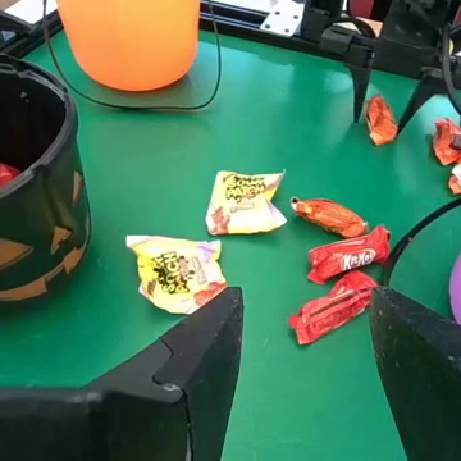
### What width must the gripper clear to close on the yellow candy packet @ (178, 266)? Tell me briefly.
The real-world width of the yellow candy packet @ (178, 266) is close to 6.7cm.

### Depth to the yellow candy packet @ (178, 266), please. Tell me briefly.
The yellow candy packet @ (178, 266) appears at a camera distance of 33.4cm.

